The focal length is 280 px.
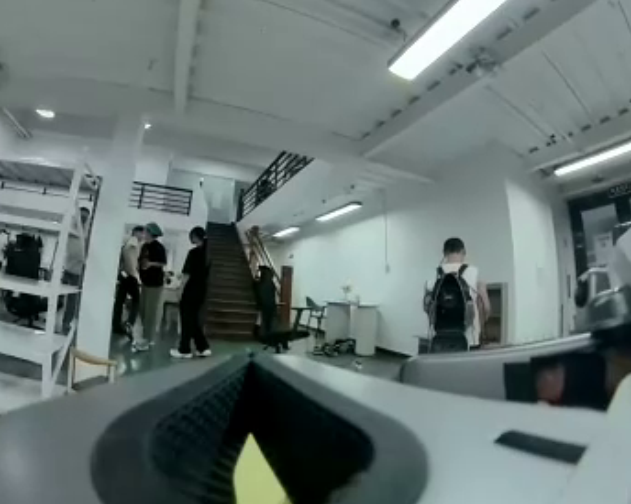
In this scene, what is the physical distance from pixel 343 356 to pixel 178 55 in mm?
3856

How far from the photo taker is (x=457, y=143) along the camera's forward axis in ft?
9.78

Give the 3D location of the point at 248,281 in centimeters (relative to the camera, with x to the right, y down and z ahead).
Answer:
(-120.3, 55.4, 494.9)

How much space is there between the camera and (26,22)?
84.4 cm

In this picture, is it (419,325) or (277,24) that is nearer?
(277,24)

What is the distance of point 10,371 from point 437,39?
3.71m

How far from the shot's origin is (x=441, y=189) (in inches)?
141.22

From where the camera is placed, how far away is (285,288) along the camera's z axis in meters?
4.38

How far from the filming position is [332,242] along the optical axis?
544.1 cm

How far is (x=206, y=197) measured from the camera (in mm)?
5414

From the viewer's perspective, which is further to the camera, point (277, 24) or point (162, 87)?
point (162, 87)

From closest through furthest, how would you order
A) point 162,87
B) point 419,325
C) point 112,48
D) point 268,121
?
point 112,48
point 162,87
point 268,121
point 419,325

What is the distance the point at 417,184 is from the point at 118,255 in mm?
3799

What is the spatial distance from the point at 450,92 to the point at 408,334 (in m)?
3.02

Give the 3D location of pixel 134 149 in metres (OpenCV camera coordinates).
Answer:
(-1.466, -0.846, 1.849)

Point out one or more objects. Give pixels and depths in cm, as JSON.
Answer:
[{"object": "staircase", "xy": [226, 275], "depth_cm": 475.1}]

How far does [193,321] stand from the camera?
9.356 feet

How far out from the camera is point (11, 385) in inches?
45.68
